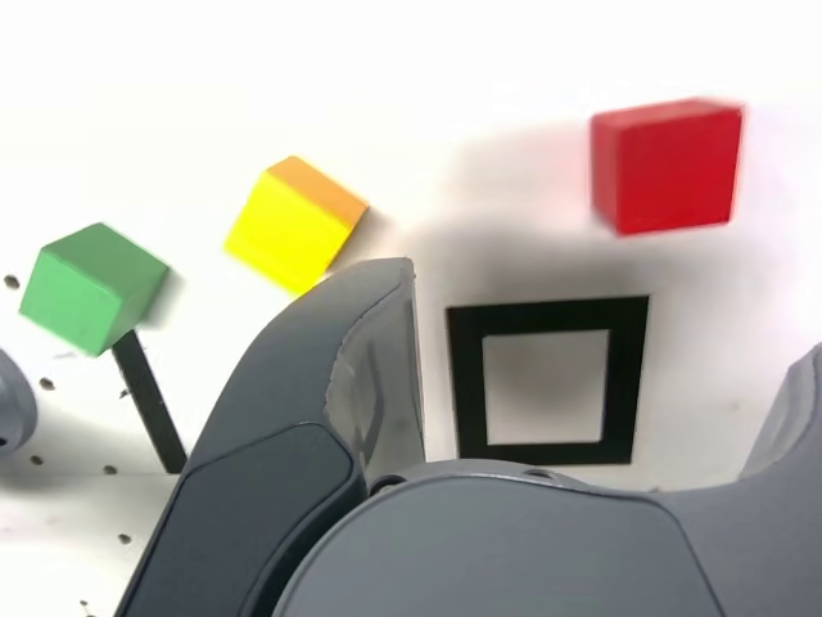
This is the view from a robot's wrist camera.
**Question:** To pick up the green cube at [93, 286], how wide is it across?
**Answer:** About 5.3 centimeters.

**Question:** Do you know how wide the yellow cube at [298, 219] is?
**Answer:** About 4.0 centimeters across.

